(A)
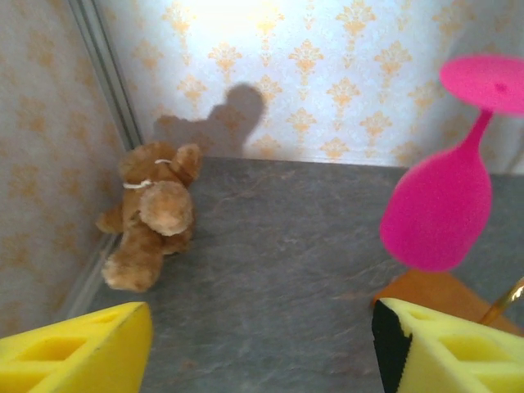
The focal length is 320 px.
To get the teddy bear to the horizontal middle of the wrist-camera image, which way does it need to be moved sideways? Right.
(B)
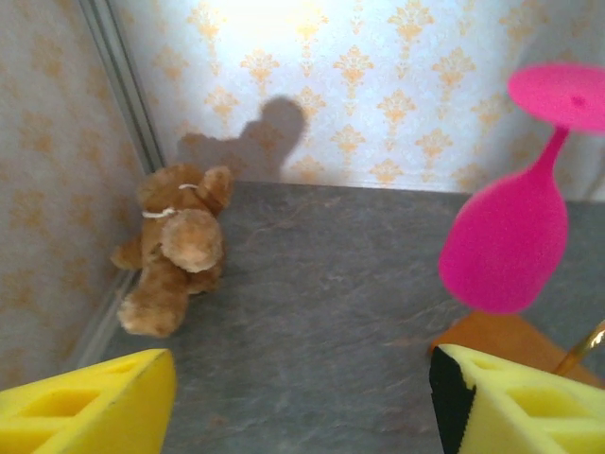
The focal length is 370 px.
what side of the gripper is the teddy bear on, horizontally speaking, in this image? Left.
